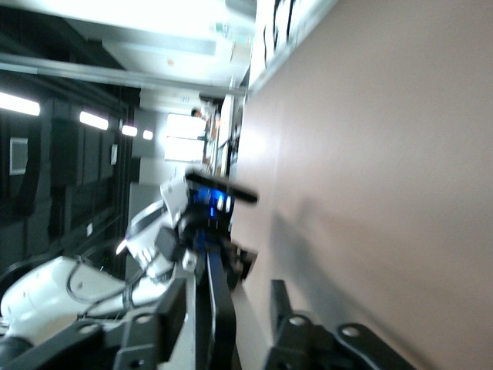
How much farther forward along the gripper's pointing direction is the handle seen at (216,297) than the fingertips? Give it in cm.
Still 1.1cm.
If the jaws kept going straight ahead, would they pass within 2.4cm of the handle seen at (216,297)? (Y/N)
Y
